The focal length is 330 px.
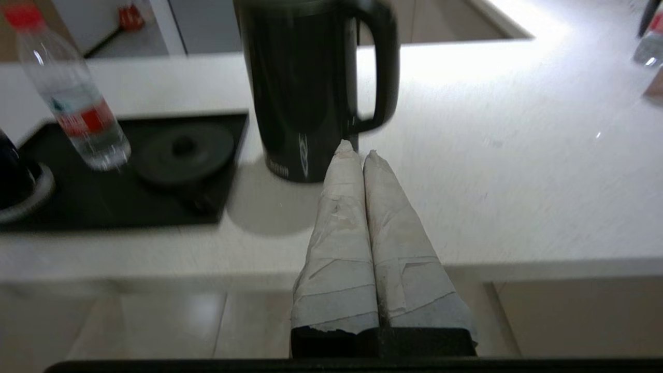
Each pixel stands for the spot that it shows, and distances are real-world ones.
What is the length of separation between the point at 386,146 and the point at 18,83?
0.78 metres

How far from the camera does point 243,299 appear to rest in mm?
1262

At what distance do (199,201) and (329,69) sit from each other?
224 mm

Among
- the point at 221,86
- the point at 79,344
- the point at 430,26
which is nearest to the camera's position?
the point at 221,86

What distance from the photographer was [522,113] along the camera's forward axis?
539 millimetres

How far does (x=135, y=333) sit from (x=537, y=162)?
4.495 feet

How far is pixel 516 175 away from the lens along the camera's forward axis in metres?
0.44

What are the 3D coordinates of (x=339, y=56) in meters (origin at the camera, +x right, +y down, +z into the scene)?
(0.006, -0.135, 0.340)

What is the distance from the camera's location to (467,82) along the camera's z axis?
621 mm

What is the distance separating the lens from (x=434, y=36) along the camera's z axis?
5.371 feet

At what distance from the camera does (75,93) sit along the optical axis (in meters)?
0.43

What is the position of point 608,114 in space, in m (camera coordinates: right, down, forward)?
(0.440, -0.119, 0.526)

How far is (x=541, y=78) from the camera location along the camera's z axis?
61.6 cm

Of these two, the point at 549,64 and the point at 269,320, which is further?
the point at 269,320

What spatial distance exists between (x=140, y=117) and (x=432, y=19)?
1.54 metres

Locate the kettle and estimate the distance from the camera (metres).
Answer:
[305,77], 0.345 metres

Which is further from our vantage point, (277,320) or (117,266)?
(277,320)

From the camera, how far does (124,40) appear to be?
3.38 m
